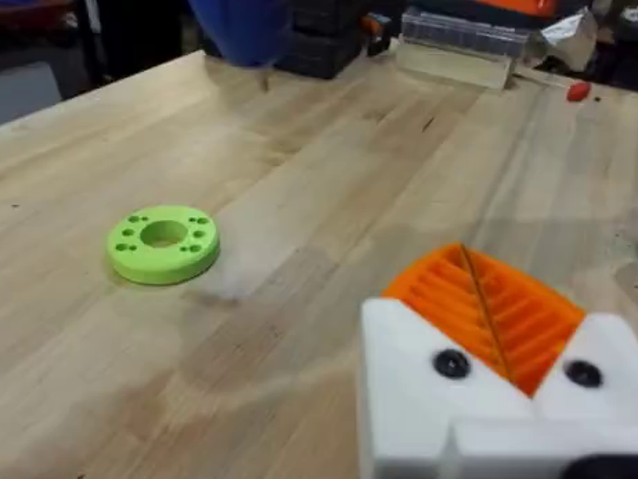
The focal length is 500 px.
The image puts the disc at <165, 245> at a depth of 44.5 centimeters.
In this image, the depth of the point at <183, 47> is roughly 250.3 centimeters.
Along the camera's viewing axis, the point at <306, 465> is 29.6 centimeters out.
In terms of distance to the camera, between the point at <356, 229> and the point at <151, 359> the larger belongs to the point at <356, 229>.
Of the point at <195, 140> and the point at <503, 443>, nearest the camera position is the point at <503, 443>.
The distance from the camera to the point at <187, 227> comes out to 43.9 centimeters.
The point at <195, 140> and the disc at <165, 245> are 20.5 centimeters apart.
